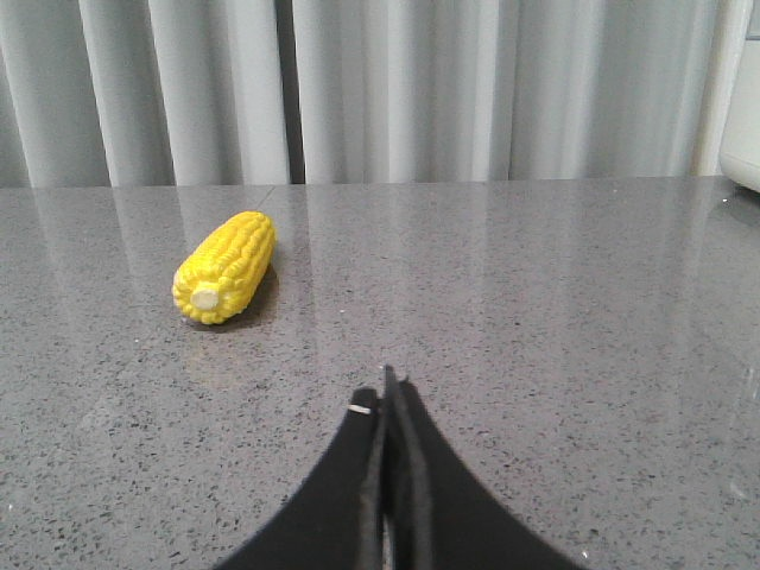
> So how far away from us is the corn in this picture, in millimeters?
368 millimetres
> Looking at the gripper, is the corn off to its left or its right?
left
